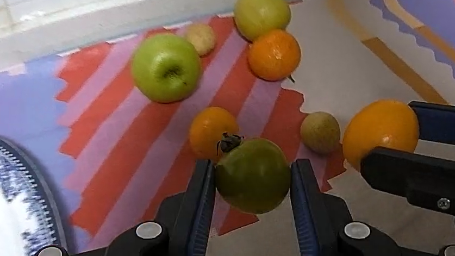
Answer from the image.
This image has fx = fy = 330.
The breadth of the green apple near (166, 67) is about 5 cm.
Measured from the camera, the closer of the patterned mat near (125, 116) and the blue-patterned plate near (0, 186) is the blue-patterned plate.
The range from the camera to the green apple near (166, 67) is 22 cm.
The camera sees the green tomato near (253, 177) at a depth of 11 cm.
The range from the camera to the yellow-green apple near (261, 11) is 27 cm.
